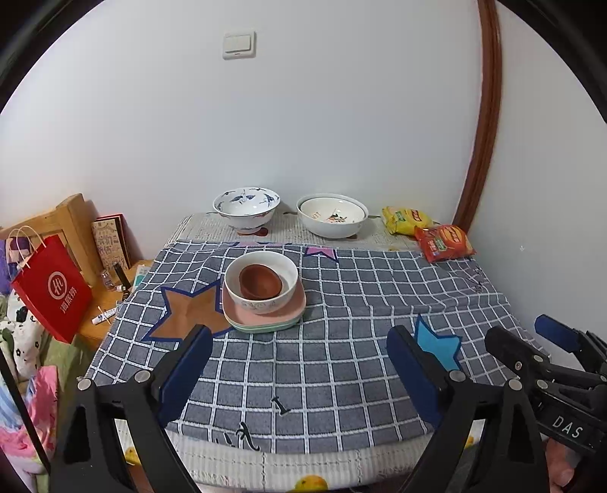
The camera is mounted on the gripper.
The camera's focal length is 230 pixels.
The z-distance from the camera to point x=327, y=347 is 0.365 metres.
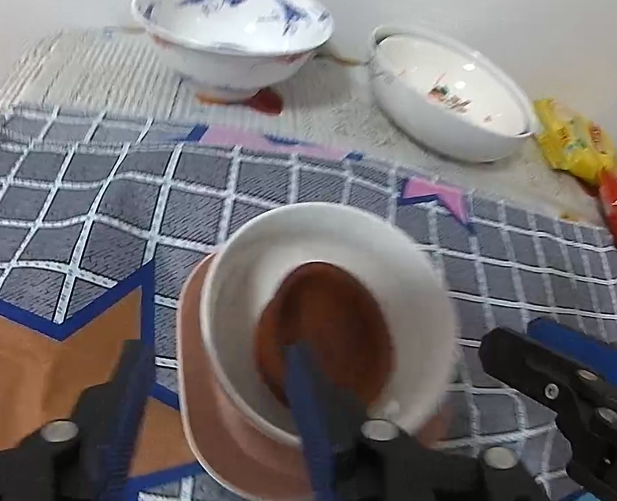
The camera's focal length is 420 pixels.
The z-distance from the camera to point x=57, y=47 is 0.359 metres.
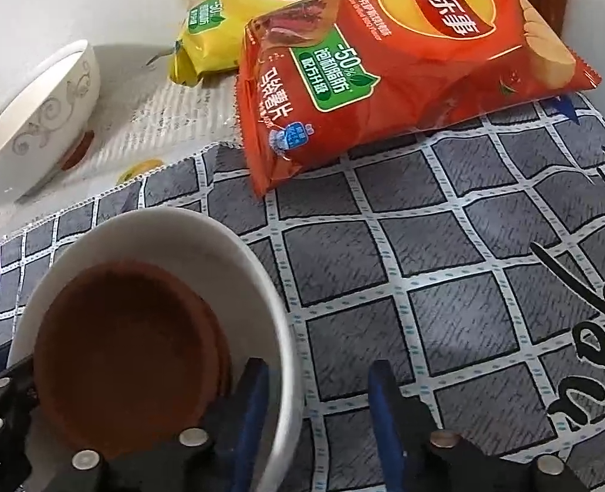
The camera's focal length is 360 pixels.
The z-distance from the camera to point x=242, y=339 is 0.127 metres.
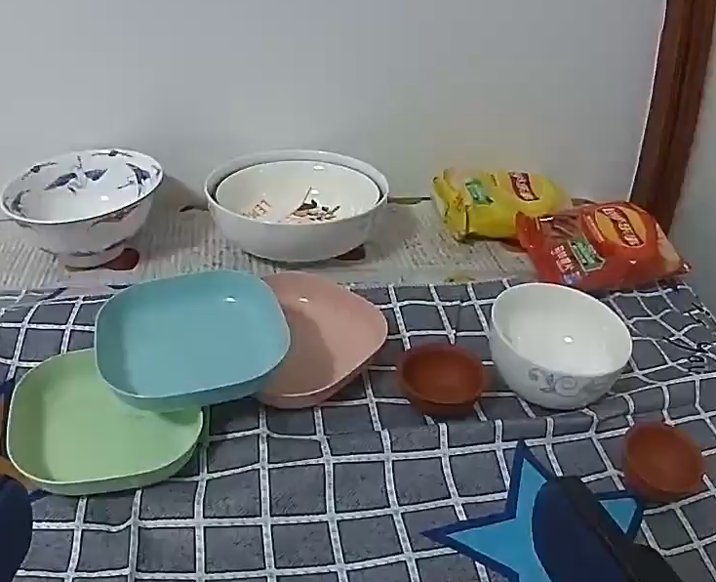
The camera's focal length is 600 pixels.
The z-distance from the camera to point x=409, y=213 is 0.746 metres.
